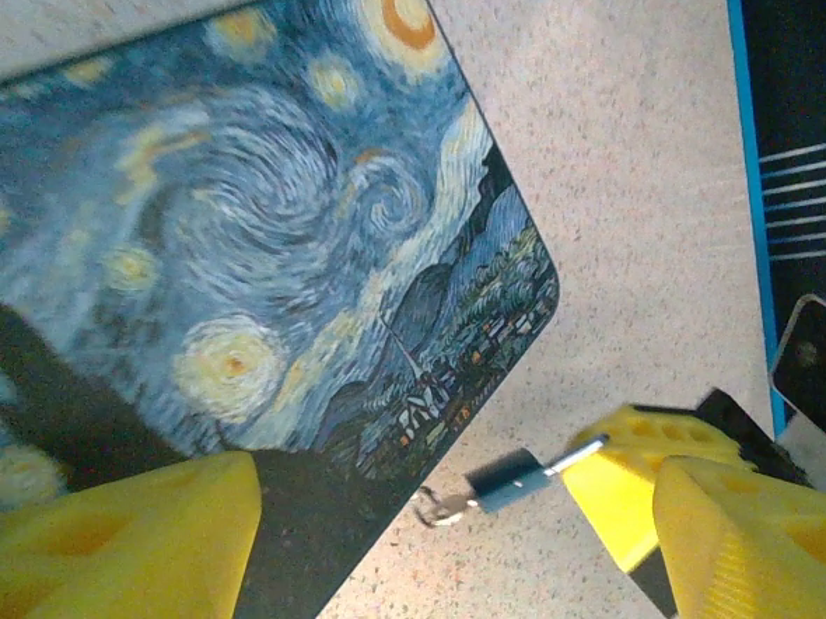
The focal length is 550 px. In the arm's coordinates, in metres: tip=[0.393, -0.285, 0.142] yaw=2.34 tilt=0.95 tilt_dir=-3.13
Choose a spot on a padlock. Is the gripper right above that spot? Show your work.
Padlock: at (511, 481)
Where the gripper would land: (306, 449)
Error right in the picture ≈ 0.078 m
Error up in the picture ≈ -0.017 m
Picture right, in the arm's axes = (cos(yaw), sin(yaw)) = (cos(2.34), sin(2.34)) = (-0.696, 0.718)
Picture up, in the arm's axes = (-sin(yaw), cos(yaw)) = (-0.718, -0.696)
Move = error right × picture right + error up × picture up = 0.078 × (-0.696, 0.718) + (-0.017) × (-0.718, -0.696) = (-0.042, 0.068) m
Goal = tip + move = (0.393, -0.285) + (-0.042, 0.068) = (0.351, -0.217) m
Length of the move = √((-0.042)² + 0.068²) = 0.080 m
Lined up (within 0.02 m)? 0.080 ≥ 0.02, so no
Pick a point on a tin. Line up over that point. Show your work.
Tin: at (252, 255)
Where the gripper would land: (306, 449)
Error right in the picture ≈ -0.016 m
Error up in the picture ≈ 0.045 m
Picture right, in the arm's axes = (cos(yaw), sin(yaw)) = (cos(2.34), sin(2.34)) = (-0.696, 0.718)
Picture up, in the arm's axes = (-sin(yaw), cos(yaw)) = (-0.718, -0.696)
Move = error right × picture right + error up × picture up = -0.016 × (-0.696, 0.718) + 0.045 × (-0.718, -0.696) = (-0.021, -0.043) m
Goal = tip + move = (0.393, -0.285) + (-0.021, -0.043) = (0.372, -0.328) m
Length of the move = √((-0.021)² + (-0.043)²) = 0.048 m
Lined up already (within 0.02 m)? 0.048 ≥ 0.02, so no
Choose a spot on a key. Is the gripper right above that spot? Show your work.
Key: at (581, 453)
Where the gripper would land: (306, 449)
Error right in the picture ≈ 0.094 m
Error up in the picture ≈ -0.008 m
Picture right, in the arm's axes = (cos(yaw), sin(yaw)) = (cos(2.34), sin(2.34)) = (-0.696, 0.718)
Picture up, in the arm's axes = (-sin(yaw), cos(yaw)) = (-0.718, -0.696)
Move = error right × picture right + error up × picture up = 0.094 × (-0.696, 0.718) + (-0.008) × (-0.718, -0.696) = (-0.060, 0.073) m
Goal = tip + move = (0.393, -0.285) + (-0.060, 0.073) = (0.333, -0.212) m
Length of the move = √((-0.060)² + 0.073²) = 0.094 m
Lined up (within 0.02 m)? 0.094 ≥ 0.02, so no
